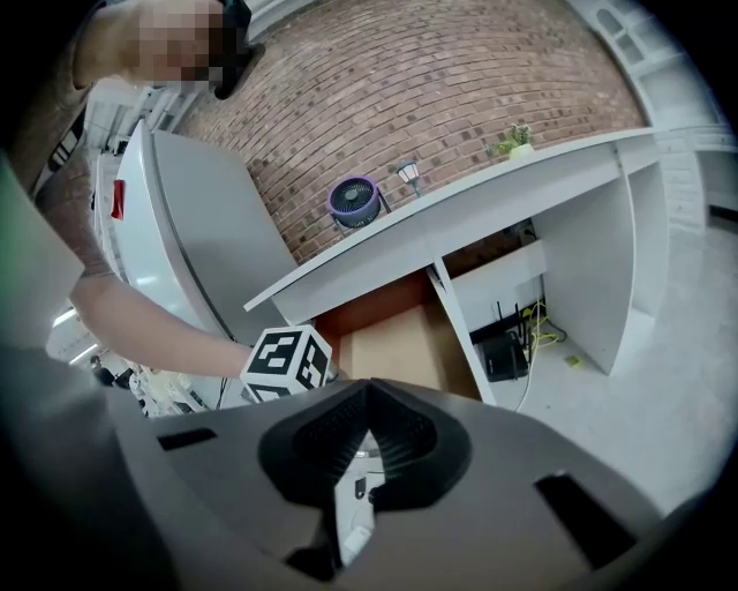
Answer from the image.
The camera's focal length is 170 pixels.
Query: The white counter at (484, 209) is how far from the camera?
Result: 0.222 m from the camera.
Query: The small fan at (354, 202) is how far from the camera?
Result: 0.467 m from the camera.
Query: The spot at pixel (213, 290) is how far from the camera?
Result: 0.379 m from the camera.
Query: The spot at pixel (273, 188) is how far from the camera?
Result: 0.751 m from the camera.
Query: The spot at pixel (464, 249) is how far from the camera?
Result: 0.726 m from the camera.
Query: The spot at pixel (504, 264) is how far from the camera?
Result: 0.622 m from the camera.
